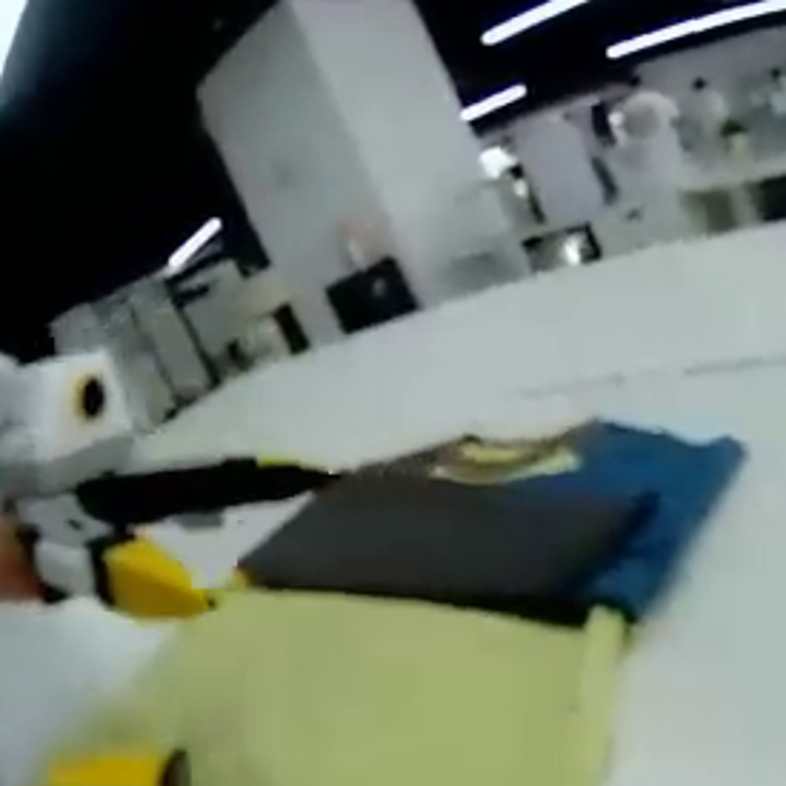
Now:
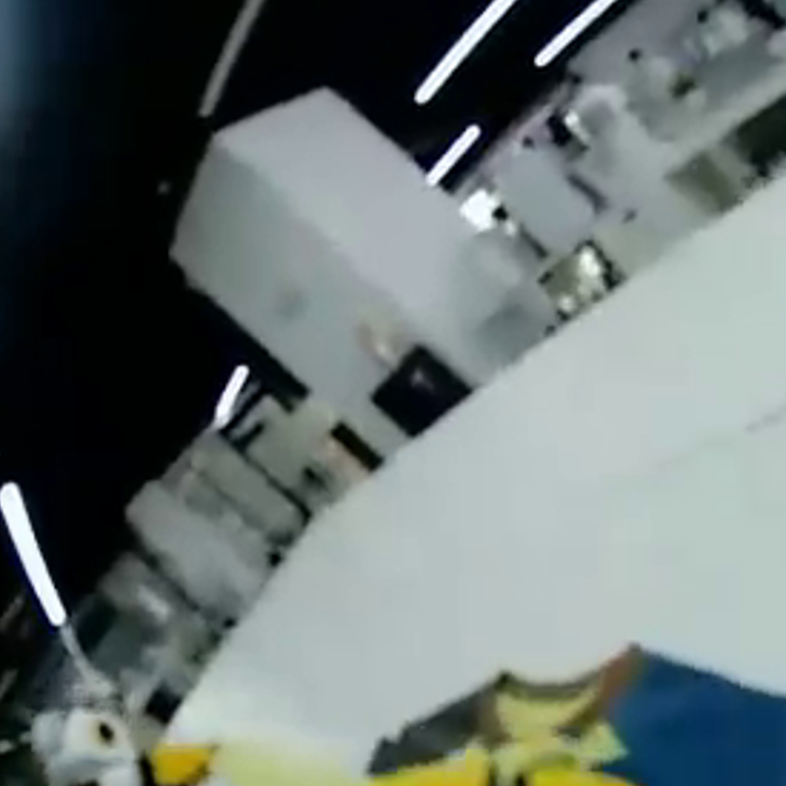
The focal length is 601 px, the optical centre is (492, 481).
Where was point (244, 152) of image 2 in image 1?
[306, 21]
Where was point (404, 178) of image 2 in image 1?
[441, 104]
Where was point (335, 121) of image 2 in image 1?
[402, 27]
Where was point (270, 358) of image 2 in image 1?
[246, 221]
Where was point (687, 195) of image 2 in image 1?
[695, 214]
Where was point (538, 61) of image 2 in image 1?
[609, 52]
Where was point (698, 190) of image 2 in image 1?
[707, 213]
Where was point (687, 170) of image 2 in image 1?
[704, 195]
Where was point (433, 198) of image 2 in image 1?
[460, 133]
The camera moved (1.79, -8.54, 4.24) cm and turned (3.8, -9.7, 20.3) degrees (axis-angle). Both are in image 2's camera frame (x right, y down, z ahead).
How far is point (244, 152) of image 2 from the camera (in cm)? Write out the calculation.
In image 1: (306, 21)
Lens distortion: too large to triangulate
Depth ≈ 254.9 cm
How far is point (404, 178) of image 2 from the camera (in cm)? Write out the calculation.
In image 1: (441, 104)
Lens distortion: too large to triangulate
Depth ≈ 316.9 cm
